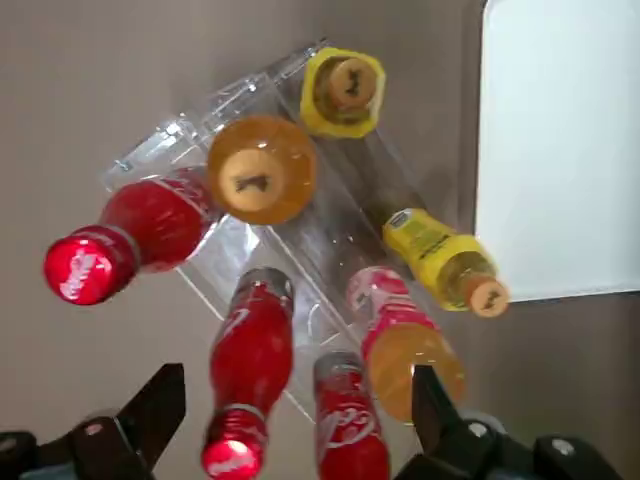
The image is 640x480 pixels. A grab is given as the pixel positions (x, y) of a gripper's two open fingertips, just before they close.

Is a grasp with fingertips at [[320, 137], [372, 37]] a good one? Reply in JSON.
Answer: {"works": false, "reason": "blocked"}

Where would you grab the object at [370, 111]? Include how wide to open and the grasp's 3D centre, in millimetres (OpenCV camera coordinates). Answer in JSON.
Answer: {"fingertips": [[303, 63], [392, 98]], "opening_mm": 66, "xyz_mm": [19, -113, 266]}

